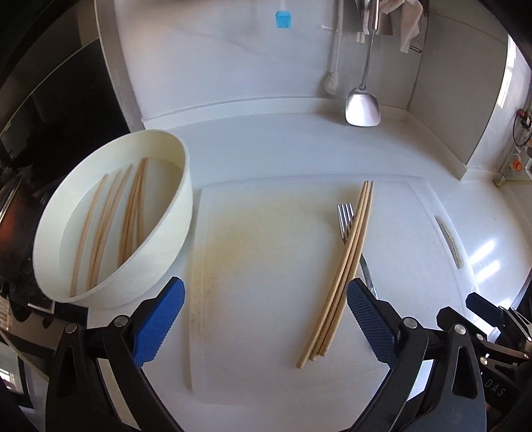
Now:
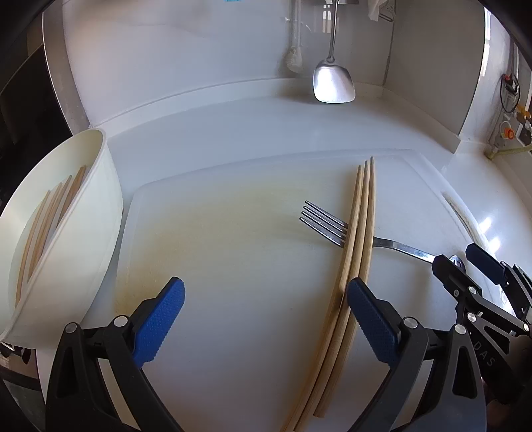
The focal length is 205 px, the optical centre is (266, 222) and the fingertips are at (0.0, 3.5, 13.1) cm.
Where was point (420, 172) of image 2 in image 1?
[420, 197]
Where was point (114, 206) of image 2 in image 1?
[189, 198]
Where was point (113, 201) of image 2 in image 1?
[191, 194]
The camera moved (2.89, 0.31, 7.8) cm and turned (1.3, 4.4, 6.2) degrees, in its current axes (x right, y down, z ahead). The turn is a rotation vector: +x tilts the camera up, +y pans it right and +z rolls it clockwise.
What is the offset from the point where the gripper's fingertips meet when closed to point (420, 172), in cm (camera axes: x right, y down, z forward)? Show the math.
Same point in image 1: (420, 197)
Lens distortion: too large to triangulate
Depth by eye ~ 20.5 cm
Right of the camera ~ 20.1 cm
Down from the camera ~ -6.5 cm
From the fingertips = (right, down, depth) - fingertips = (20.1, -6.5, 20.5) - (0.0, 3.5, 13.1) = (20.1, -10.0, 7.4) cm
Between the fingers? no
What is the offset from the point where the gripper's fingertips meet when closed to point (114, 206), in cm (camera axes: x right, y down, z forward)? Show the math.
Same point in image 1: (189, 198)
Lens distortion: too large to triangulate
Depth by eye ~ 15.1 cm
Right of the camera ~ -14.0 cm
Down from the camera ~ -1.5 cm
From the fingertips = (right, down, depth) - fingertips = (-14.0, -1.5, 15.1) - (0.0, 3.5, 13.1) = (-14.0, -5.0, 2.0) cm
Between the fingers? no
